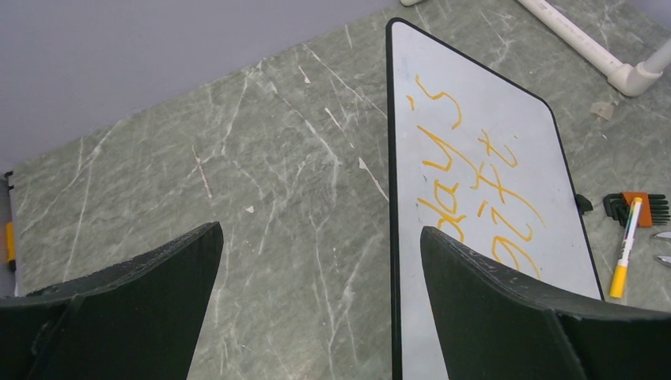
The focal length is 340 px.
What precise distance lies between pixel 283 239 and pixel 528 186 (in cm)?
31.3

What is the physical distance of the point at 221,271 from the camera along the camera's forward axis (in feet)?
1.502

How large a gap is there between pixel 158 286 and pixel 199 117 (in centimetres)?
53.4

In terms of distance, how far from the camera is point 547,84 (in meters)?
0.559

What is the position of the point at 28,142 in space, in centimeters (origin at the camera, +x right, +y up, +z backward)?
(-49.3, 7.9, -54.4)

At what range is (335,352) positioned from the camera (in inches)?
15.98

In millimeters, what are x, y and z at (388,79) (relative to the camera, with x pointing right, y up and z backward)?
(53, 112, -339)

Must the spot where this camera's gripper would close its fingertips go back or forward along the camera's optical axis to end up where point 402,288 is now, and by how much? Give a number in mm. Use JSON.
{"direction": "forward", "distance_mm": 106}

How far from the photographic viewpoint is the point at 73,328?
6.5 centimetres

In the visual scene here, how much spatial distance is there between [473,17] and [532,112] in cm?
27.8

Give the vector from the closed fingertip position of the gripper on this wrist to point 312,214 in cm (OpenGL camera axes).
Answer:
(-2.6, -1.5, -33.6)

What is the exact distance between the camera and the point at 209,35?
54.4 centimetres

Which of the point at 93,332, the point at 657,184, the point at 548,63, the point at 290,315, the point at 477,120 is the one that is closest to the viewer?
the point at 93,332

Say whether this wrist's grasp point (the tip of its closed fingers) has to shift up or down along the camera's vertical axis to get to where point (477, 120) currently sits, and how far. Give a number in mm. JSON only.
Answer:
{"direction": "up", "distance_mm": 99}

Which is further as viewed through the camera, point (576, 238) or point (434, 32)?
point (434, 32)

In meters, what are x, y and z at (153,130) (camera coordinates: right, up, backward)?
(-0.304, 0.104, -0.572)

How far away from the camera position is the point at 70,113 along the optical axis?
538 mm

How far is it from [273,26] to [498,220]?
0.480 metres

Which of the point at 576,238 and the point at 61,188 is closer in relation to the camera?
the point at 576,238

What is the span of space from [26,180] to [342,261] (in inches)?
20.75

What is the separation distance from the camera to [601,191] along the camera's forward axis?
0.472 metres

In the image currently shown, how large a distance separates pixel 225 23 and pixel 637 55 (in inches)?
27.12

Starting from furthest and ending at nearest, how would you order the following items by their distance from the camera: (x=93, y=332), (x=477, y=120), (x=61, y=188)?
(x=61, y=188)
(x=477, y=120)
(x=93, y=332)

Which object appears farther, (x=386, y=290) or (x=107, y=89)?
(x=107, y=89)

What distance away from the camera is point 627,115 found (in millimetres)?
523

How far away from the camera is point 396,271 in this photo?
0.259 metres

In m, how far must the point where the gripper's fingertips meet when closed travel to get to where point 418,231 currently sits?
0.157
